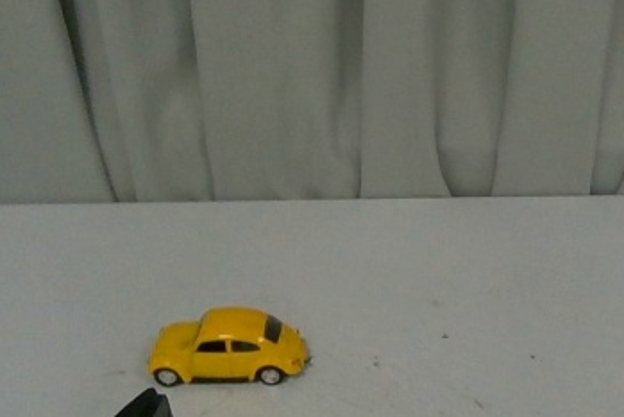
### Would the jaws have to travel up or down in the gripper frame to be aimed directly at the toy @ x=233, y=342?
You'd move down.

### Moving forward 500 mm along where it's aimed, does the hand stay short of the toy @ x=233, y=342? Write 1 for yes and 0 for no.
0

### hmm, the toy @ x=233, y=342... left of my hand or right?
Left, as far as I can tell.

